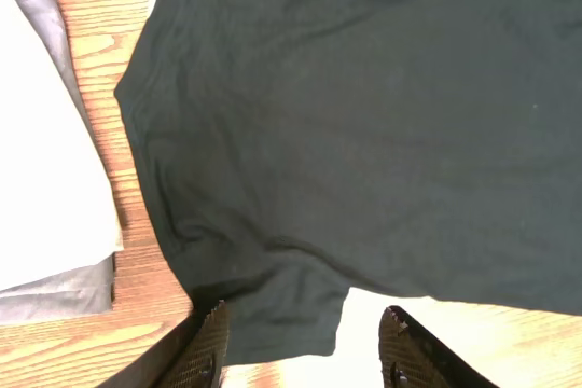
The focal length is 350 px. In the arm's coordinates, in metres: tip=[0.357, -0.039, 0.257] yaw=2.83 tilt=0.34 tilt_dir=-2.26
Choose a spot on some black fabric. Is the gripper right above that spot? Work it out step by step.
Black fabric: at (389, 146)
Spot straight below the gripper: (271, 191)
Gap right in the picture ≈ 0.122 m
Gap up in the picture ≈ 0.047 m
Picture right, in the arm's axes = (cos(yaw), sin(yaw)) = (cos(2.83), sin(2.83)) = (-0.952, 0.307)
Picture up, in the arm's axes = (-sin(yaw), cos(yaw)) = (-0.307, -0.952)
Move = gap right × picture right + gap up × picture up = 0.122 × (-0.952, 0.307) + 0.047 × (-0.307, -0.952) = (-0.131, -0.007) m
Goal = tip + move = (0.357, -0.039) + (-0.131, -0.007) = (0.226, -0.046) m
Length of the move = √((-0.131)² + (-0.007)²) = 0.131 m
Lined up (within 0.02 m)? 0.131 ≥ 0.02, so no
